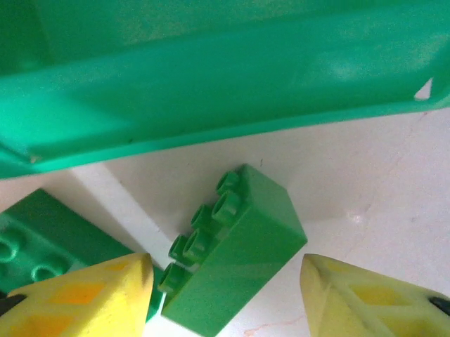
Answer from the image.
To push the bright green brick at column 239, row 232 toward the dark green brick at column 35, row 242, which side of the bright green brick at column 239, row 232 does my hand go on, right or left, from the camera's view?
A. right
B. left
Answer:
A. right
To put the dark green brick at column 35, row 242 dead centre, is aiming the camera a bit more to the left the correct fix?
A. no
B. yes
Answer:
B. yes
